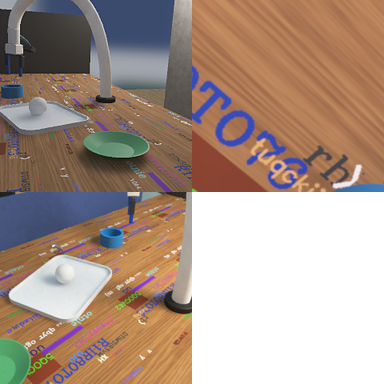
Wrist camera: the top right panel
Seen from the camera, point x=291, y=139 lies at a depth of 21.7 cm.
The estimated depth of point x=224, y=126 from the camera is 21.2 cm.
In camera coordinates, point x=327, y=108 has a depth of 21.2 cm.
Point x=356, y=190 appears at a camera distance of 22.5 cm.
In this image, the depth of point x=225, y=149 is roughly 21.8 cm.
